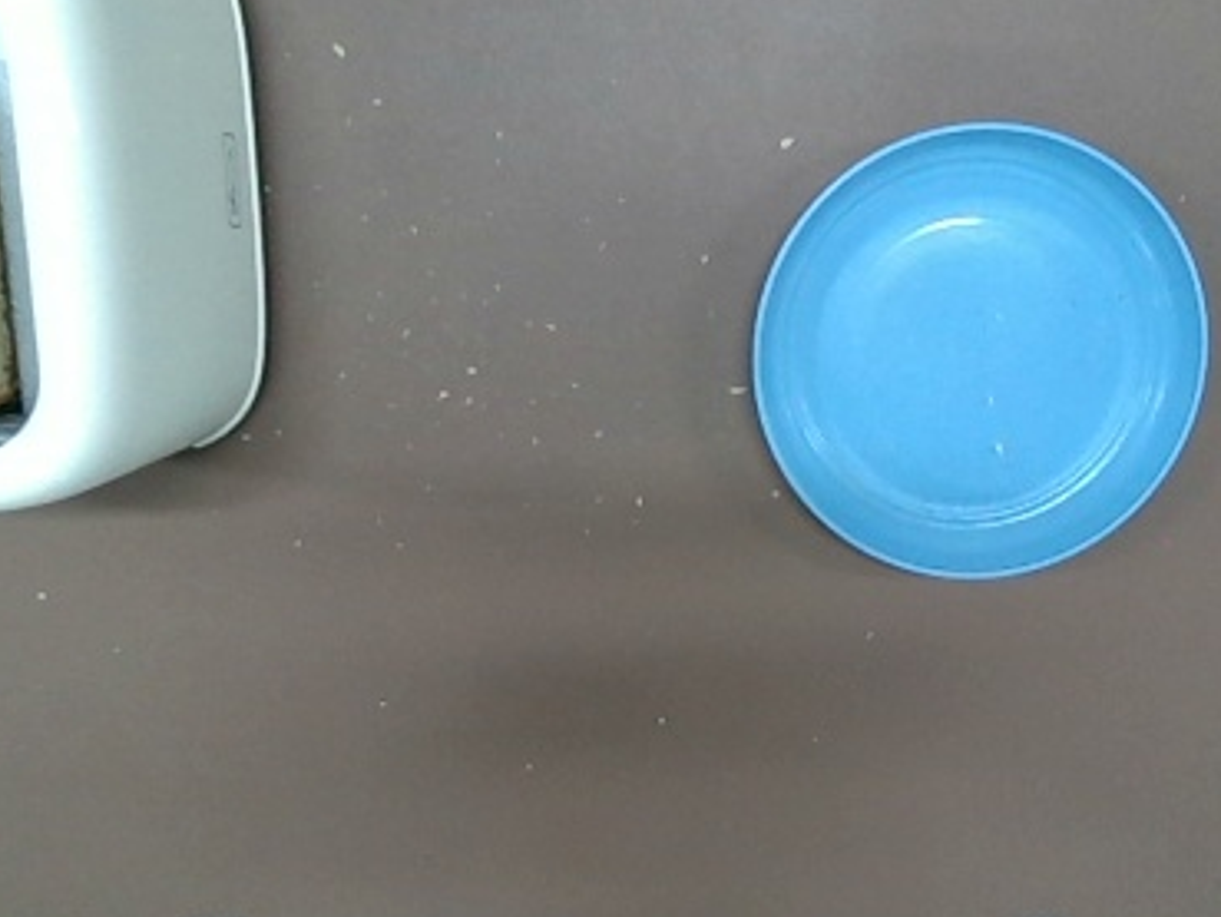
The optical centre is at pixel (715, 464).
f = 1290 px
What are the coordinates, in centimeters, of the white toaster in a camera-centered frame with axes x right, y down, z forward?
(-19.8, -11.5, 42.7)
